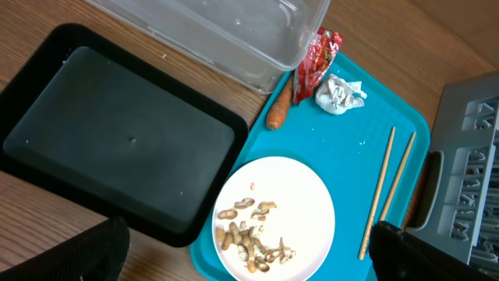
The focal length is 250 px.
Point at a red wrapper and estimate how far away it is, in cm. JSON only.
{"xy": [314, 65], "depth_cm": 40.5}
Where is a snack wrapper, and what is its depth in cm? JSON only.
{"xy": [337, 100], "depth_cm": 38.7}
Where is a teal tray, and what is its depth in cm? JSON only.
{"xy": [337, 144], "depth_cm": 42.7}
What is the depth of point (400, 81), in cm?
49.1
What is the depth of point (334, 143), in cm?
42.5
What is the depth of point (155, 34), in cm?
36.6
